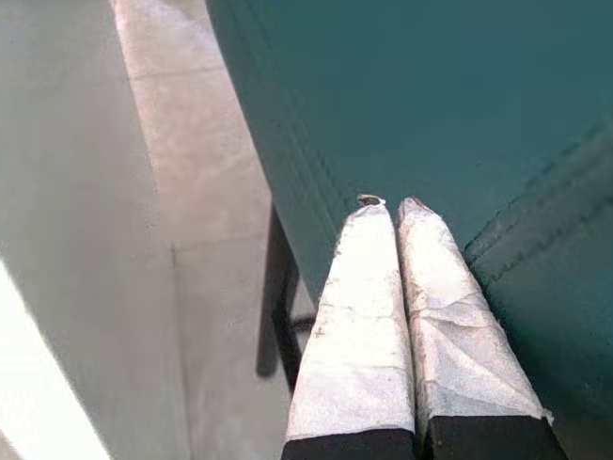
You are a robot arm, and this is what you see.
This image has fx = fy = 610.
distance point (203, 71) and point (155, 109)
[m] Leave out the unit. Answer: 0.21
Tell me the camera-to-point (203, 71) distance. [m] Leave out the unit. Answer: 1.58
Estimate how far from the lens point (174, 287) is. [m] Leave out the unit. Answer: 1.03
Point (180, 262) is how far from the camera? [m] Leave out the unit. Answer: 1.07
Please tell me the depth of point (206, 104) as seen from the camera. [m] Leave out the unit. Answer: 1.46
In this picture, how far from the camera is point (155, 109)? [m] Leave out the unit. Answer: 1.44
